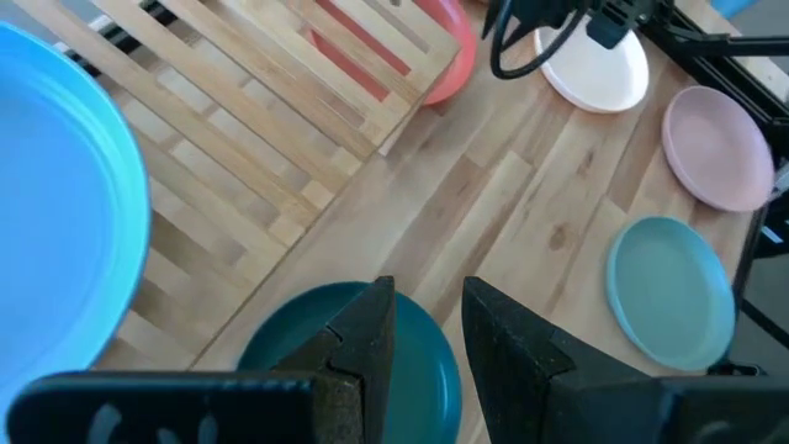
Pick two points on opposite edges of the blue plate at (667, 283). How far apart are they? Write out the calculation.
Actual size ≈ 18.8 cm
Edges: (635, 224), (706, 367)
Size in pixels = sqrt((706 - 635)^2 + (367 - 224)^2) = 160 px
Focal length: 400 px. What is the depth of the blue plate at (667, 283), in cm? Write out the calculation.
Depth = focal length * actual size / size in pixels = 400 * 18.8 / 160 = 47.0 cm
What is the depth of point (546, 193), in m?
0.490
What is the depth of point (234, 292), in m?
0.202
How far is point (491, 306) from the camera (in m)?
0.085
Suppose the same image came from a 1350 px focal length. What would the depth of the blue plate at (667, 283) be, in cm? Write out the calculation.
Depth = focal length * actual size / size in pixels = 1350 * 18.8 / 160 = 158.6 cm
